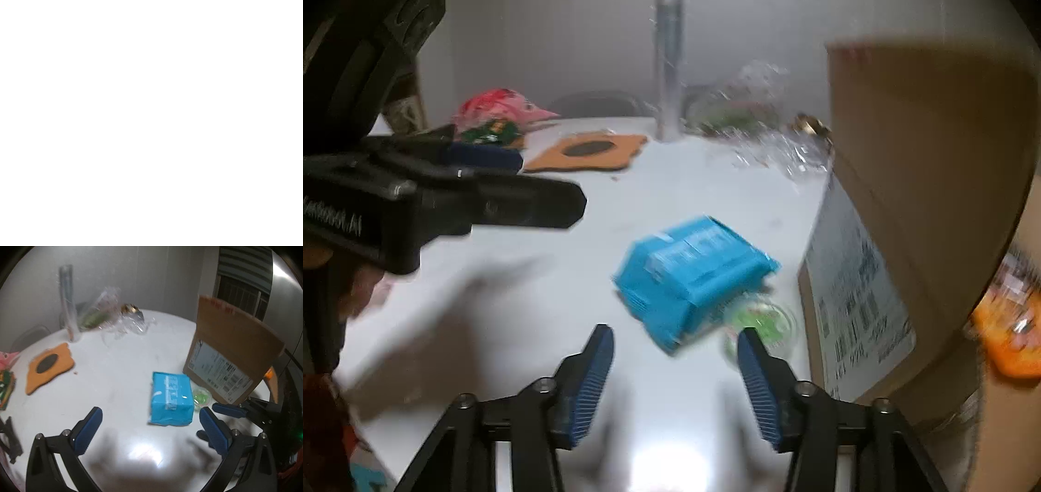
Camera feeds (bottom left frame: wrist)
front-most of the white table at (114, 369), the blue snack packet at (171, 398):
the blue snack packet
the blue snack packet at (171, 398) aperture needed:
3 inches
more distant: the cardboard box at (232, 352) or the tall shiny tube at (69, 305):
the tall shiny tube
